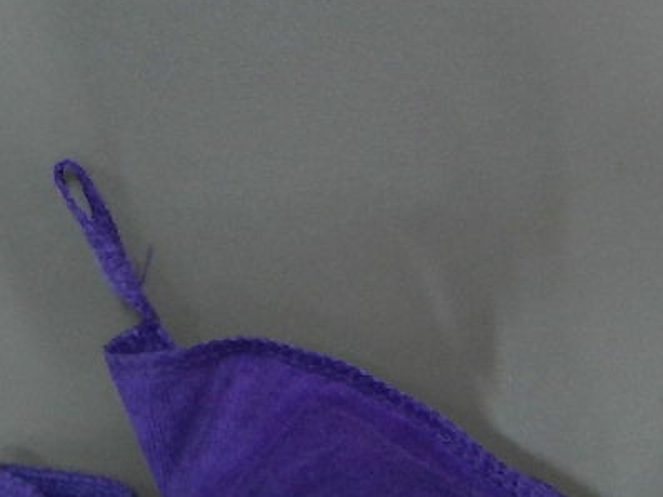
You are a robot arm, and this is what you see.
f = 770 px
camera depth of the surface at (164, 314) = 21.2 cm
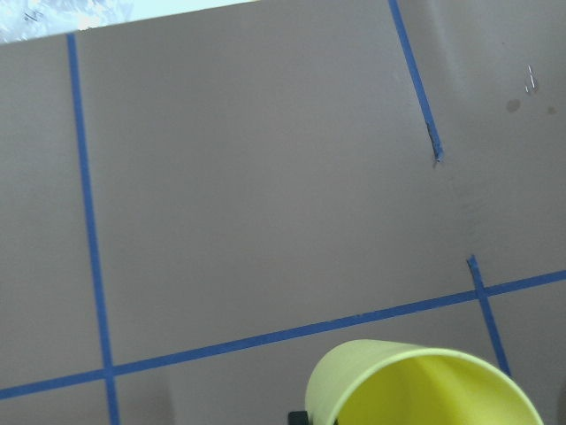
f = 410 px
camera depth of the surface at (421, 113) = 48.4 cm
